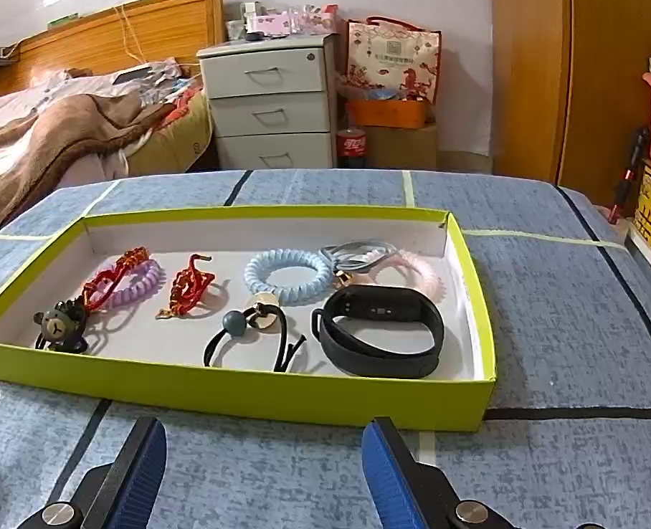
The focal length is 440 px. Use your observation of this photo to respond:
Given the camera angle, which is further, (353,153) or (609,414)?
(353,153)

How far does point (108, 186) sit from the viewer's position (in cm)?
45.0

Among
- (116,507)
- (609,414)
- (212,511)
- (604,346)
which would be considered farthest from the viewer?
(604,346)

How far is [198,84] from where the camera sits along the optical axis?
1453 mm

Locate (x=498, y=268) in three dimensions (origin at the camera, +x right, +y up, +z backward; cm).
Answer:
(11.6, 0.0, -27.9)

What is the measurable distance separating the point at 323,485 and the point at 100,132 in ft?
3.511

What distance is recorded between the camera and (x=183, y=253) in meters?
0.309

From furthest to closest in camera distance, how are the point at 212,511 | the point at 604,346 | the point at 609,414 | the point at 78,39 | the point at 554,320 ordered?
the point at 78,39
the point at 554,320
the point at 604,346
the point at 609,414
the point at 212,511

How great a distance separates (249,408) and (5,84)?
2.424 meters

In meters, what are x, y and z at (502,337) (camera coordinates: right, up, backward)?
(0.097, -0.037, -0.224)

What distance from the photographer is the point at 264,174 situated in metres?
0.426

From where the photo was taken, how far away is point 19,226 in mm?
380

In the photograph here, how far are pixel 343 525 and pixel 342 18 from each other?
5.728 feet

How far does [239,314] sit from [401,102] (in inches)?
56.98

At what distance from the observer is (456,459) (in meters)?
0.165

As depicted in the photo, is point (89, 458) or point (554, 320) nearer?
point (89, 458)

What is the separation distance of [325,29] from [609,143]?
3.344 feet

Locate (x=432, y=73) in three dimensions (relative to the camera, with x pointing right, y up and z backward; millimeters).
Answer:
(403, 694, -1469)

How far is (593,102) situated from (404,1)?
37.03 inches

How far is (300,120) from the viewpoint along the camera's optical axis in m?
1.340

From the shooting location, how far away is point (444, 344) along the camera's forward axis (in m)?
0.221

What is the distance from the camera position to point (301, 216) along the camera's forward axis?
0.964ft

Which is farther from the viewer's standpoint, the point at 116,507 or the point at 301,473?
the point at 301,473
